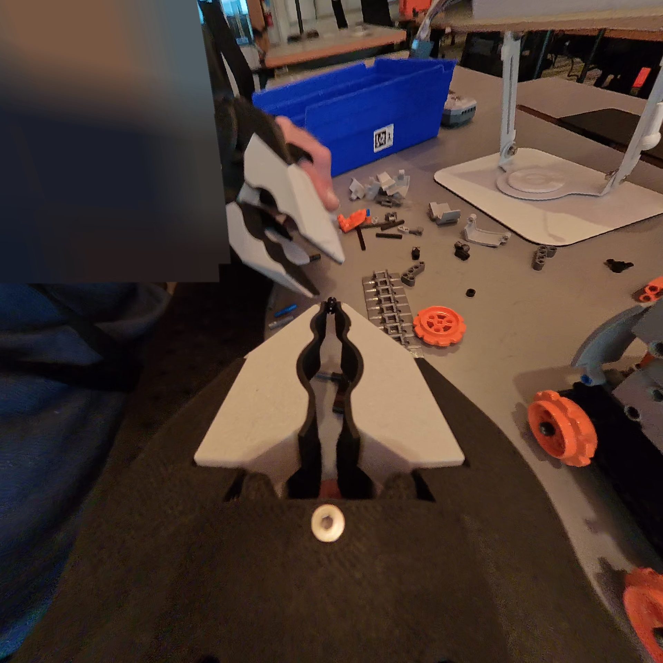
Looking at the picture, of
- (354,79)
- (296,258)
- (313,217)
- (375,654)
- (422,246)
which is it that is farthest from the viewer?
(354,79)

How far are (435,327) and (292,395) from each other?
0.176 m

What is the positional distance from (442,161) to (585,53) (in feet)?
7.772

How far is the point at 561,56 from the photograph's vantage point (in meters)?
1.846

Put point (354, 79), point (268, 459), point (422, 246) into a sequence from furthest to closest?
point (354, 79), point (422, 246), point (268, 459)

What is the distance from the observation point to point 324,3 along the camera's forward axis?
473.1 centimetres

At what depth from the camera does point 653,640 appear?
0.360ft

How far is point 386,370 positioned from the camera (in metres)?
0.089

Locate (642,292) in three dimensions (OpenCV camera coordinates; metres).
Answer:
(0.259, -0.032, 0.231)

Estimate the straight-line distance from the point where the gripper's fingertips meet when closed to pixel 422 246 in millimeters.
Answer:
207

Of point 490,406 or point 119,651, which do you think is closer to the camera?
point 119,651

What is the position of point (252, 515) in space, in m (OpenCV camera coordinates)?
(-0.014, 0.033, 0.050)

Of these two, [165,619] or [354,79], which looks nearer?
[165,619]

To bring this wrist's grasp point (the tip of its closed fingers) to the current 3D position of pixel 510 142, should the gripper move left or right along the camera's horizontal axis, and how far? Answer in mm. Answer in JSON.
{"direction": "right", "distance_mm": 244}

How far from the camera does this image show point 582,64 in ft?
6.297

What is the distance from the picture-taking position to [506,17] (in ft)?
0.874

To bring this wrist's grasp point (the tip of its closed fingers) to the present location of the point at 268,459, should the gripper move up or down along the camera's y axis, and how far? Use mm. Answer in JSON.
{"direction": "down", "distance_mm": 45}

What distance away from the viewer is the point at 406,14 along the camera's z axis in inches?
163.80

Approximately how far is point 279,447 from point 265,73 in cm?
226.0

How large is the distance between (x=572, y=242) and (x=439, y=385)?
0.304 m

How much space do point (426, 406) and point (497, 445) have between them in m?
0.018

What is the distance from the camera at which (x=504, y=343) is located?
8.65 inches

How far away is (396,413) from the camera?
75mm

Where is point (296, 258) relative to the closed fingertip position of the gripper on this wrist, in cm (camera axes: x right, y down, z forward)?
(-2.8, -4.2, 6.6)

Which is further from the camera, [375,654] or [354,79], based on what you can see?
[354,79]

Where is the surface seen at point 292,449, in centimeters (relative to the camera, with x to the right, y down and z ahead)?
(-1.0, 2.9, 6.8)
